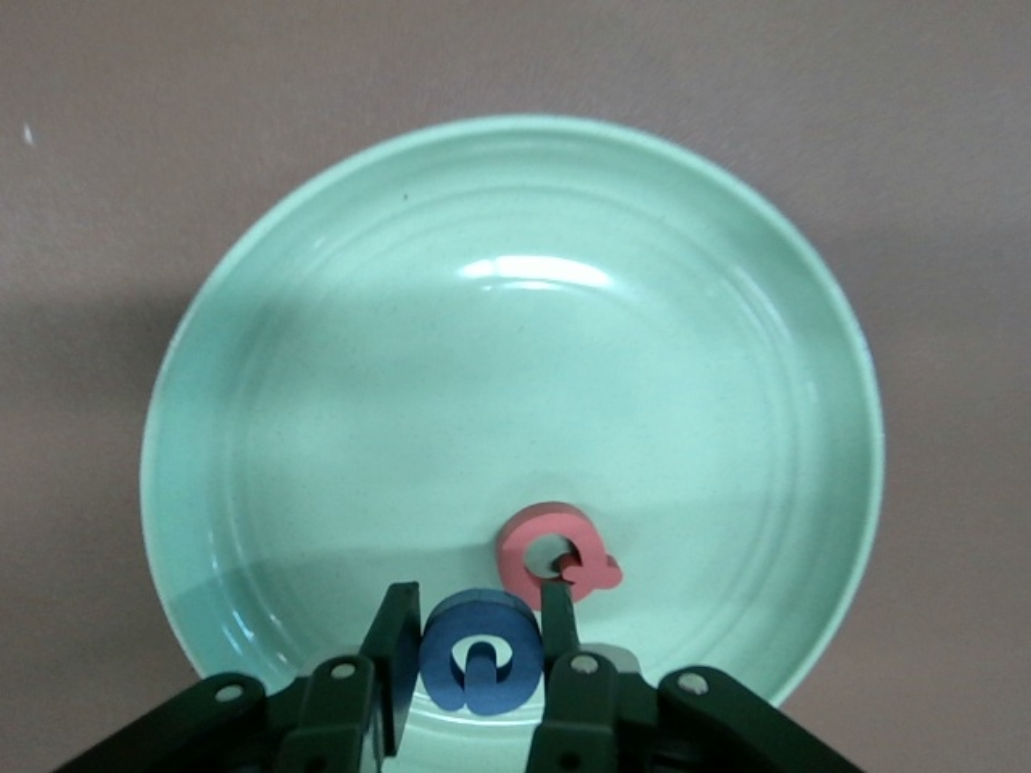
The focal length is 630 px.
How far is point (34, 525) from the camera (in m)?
0.177
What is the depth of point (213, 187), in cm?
16.5
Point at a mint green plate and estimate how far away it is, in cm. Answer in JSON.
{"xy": [322, 419], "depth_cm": 17.5}
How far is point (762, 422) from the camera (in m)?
0.188
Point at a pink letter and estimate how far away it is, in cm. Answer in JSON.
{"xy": [554, 551], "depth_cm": 19.0}
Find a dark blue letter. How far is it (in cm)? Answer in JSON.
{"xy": [479, 651], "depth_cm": 14.7}
